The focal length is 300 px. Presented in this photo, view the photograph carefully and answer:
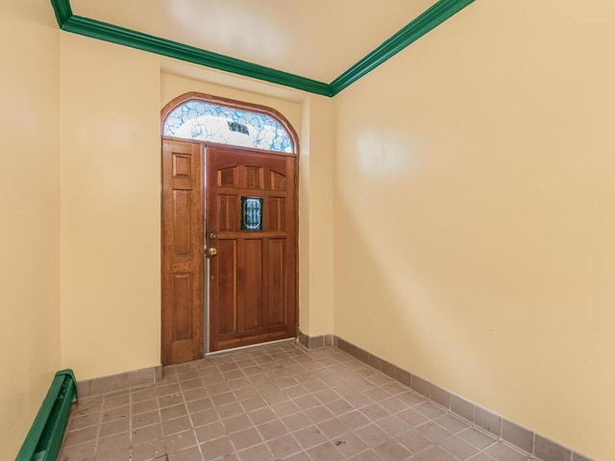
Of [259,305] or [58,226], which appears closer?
[58,226]

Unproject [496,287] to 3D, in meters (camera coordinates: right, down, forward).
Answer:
(1.16, 0.35, 1.87)

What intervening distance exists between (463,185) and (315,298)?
1895 millimetres

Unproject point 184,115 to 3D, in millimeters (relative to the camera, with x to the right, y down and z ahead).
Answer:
(-1187, -1113, 2949)

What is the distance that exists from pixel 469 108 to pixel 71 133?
9.44 ft

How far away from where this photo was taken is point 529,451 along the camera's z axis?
1691 millimetres

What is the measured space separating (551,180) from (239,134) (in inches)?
105

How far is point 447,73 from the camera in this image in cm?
216

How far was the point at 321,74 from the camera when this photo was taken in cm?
314

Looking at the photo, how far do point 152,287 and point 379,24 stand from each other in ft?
9.26

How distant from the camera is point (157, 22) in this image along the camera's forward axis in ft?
7.71

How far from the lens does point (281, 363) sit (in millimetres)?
2900

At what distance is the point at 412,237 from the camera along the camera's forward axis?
2.44 m

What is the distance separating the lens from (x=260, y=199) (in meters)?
3.29

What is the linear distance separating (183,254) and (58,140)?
1278 mm

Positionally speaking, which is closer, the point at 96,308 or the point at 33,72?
the point at 33,72

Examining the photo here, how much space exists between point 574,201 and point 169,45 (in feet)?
10.1

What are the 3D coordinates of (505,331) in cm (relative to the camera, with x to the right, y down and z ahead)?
(119, 61, 182)

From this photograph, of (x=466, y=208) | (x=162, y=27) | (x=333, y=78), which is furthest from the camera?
(x=333, y=78)

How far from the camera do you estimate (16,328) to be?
144 centimetres

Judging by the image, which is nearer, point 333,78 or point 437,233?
point 437,233

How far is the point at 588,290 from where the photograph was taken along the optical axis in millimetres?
1493

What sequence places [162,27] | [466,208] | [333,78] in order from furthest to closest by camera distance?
[333,78] > [162,27] > [466,208]
